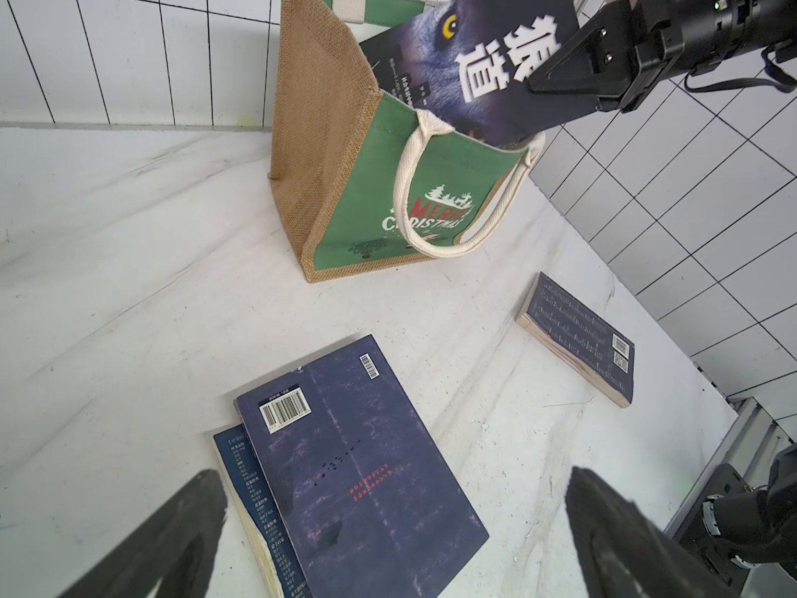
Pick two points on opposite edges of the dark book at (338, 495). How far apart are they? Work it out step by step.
Actual span ≈ 14.4 cm
Edge pixels: (284, 521), (437, 448)
Apparent span = √((437 − 284)² + (521 − 448)²) = 170 px
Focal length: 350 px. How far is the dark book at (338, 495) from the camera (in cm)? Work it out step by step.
Depth = focal length × actual span / apparent span = 350 × 14.4 / 170 = 29.6 cm
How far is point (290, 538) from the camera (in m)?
0.26
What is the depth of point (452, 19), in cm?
34.6
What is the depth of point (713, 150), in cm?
59.5
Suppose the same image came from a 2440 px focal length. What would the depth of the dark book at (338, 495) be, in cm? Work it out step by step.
Depth = focal length × actual span / apparent span = 2440 × 14.4 / 170 = 206.7 cm
